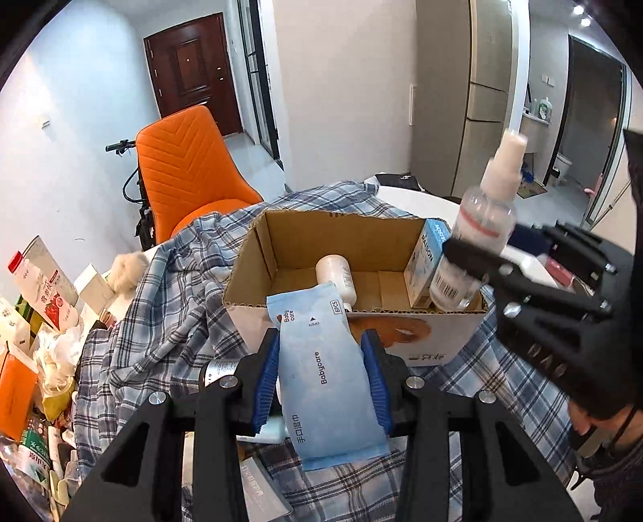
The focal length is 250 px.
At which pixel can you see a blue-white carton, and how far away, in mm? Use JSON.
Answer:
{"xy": [426, 261], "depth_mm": 240}

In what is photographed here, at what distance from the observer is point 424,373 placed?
0.221 meters

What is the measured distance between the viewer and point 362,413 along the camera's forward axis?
0.091 meters

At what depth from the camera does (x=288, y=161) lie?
60.55 inches

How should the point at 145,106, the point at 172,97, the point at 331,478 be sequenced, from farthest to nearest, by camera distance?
the point at 172,97 > the point at 145,106 > the point at 331,478

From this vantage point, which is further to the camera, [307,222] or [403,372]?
[307,222]

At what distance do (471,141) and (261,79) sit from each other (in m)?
1.884

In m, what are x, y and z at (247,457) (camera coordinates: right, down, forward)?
(-0.070, 0.176, 0.176)

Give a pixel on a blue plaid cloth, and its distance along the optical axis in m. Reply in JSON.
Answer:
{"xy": [161, 321], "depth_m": 0.287}

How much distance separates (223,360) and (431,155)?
1.824 meters

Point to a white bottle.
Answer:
(336, 277)

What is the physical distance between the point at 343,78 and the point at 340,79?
1.7 centimetres

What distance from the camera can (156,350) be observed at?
241mm

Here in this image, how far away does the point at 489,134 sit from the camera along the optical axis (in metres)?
1.210

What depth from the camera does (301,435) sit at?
90 mm

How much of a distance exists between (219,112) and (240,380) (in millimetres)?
4132

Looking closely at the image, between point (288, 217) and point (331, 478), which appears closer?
point (331, 478)

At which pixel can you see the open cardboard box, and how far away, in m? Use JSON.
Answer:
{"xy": [257, 257], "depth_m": 0.256}

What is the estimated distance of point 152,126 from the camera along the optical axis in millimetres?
696

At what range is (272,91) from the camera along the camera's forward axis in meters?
1.244

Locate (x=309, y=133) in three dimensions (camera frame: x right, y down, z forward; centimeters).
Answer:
(-7.6, -85.4, 135.4)

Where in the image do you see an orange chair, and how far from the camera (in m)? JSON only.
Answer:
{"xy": [185, 173], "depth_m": 0.869}
